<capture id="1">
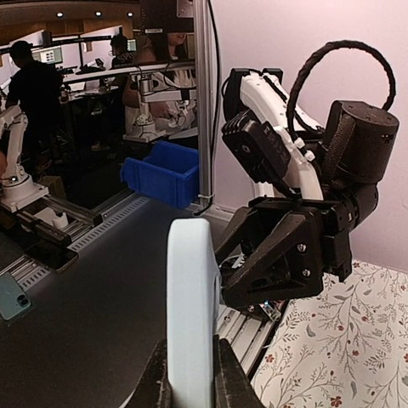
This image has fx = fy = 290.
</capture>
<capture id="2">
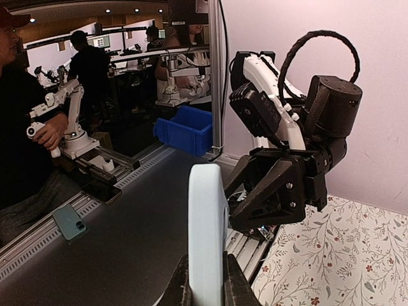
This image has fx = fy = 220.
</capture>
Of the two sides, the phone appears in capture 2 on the left.
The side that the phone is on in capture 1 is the left.
